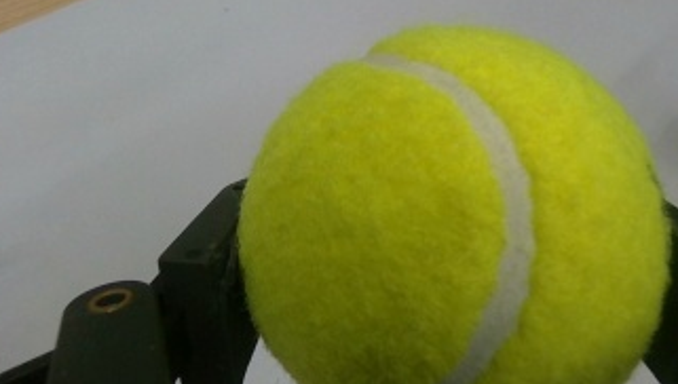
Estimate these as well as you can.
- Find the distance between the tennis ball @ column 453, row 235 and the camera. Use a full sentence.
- The image puts the tennis ball @ column 453, row 235 at a depth of 41 mm.
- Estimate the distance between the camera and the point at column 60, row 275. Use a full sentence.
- The camera is separated from the point at column 60, row 275 by 220 mm.
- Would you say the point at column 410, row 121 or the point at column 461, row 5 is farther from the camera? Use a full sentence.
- Between the point at column 410, row 121 and the point at column 461, row 5, the one lying at greater depth is the point at column 461, row 5.
